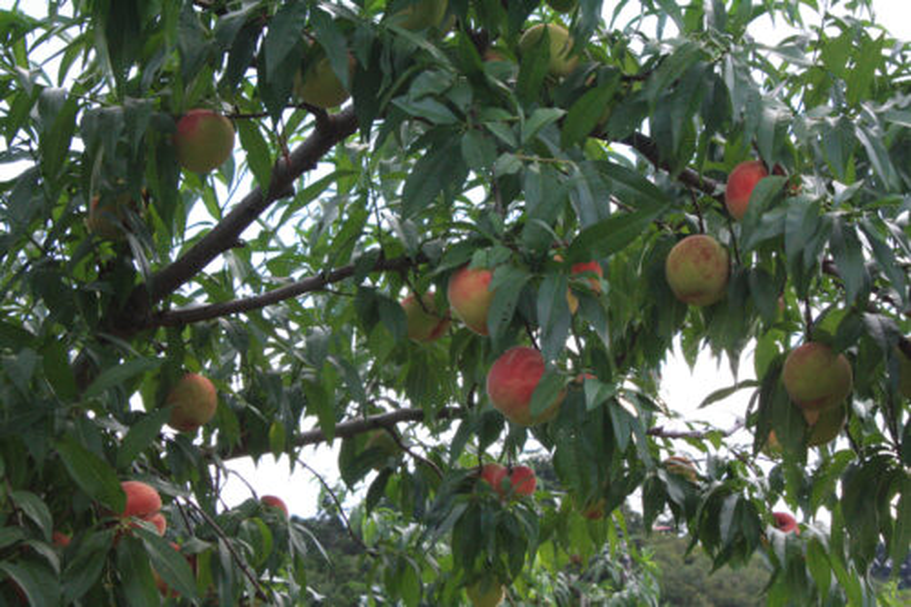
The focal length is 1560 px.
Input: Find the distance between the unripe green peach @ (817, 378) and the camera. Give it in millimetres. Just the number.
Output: 1467
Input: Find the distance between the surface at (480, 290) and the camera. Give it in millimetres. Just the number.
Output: 1362
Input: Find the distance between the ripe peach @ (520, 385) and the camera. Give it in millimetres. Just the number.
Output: 1408
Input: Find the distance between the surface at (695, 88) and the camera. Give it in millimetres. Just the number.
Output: 1380
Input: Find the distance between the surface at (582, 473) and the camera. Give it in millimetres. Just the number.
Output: 1338
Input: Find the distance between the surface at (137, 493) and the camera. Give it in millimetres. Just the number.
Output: 1492
